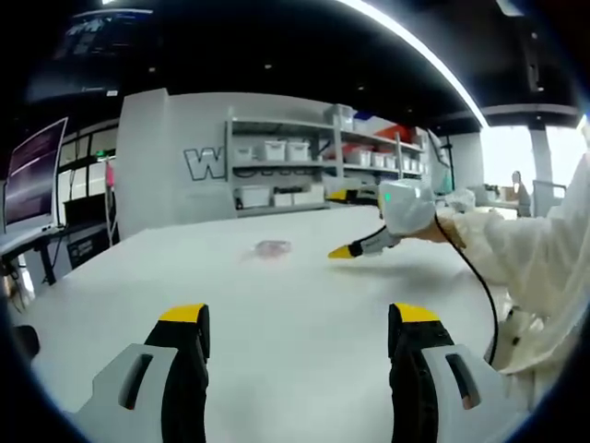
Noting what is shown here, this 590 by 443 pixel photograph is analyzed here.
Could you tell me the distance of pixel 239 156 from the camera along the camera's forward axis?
2.280 metres

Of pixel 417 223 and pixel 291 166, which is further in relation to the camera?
pixel 291 166

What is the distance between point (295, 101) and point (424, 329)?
12.009 ft

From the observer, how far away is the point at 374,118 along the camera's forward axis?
3822 millimetres

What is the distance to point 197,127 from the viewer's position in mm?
2349

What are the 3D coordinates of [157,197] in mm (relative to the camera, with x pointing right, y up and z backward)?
(-1930, 337, -2162)

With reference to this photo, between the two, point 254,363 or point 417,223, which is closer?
point 254,363

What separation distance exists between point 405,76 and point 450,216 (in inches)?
141.96

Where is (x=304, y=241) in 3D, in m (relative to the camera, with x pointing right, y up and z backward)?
(0.018, -0.056, -0.558)

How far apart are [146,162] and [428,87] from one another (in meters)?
4.925

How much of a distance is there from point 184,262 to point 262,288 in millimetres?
240

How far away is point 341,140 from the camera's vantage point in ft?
10.668

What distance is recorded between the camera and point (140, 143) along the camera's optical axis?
6.210ft

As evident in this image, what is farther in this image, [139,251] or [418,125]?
[418,125]

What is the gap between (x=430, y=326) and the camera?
0.228 feet

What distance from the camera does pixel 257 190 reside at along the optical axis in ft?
8.360

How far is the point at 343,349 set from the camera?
0.488 feet

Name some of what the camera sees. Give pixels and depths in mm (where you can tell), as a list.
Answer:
- small clear bag [273, 247]
- big white table [276, 304]: 238 mm
